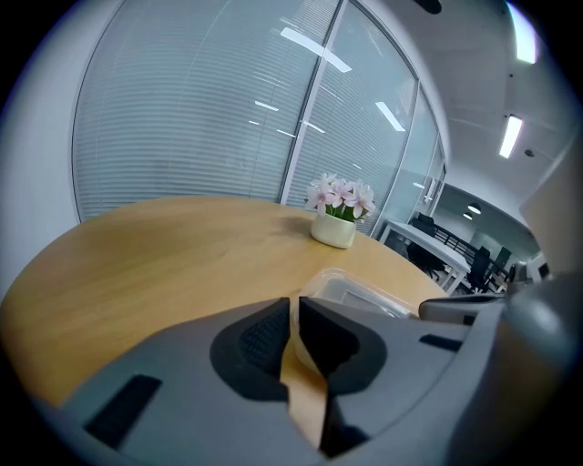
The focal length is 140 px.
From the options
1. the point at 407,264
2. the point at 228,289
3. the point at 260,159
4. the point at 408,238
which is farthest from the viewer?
the point at 408,238

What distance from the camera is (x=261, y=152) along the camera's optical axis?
0.56 m

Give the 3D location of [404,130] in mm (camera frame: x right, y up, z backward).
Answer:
(1009, 930, -869)

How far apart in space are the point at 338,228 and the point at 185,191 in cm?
61.2

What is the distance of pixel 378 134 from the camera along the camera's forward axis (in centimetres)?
77.9

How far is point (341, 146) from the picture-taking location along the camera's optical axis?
2.347 feet

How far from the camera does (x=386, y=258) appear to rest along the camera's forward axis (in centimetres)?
39.1

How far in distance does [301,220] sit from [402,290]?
369mm

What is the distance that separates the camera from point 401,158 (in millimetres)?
1031

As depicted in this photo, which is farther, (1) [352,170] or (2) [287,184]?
(1) [352,170]

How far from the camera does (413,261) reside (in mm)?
1807

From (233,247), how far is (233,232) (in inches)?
2.27

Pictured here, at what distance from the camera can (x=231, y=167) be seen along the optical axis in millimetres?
532

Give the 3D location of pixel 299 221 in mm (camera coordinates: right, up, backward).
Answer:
(23, 39, -480)

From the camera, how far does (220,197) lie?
48.3 centimetres

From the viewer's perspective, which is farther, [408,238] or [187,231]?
[408,238]

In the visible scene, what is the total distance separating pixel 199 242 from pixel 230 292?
0.13m
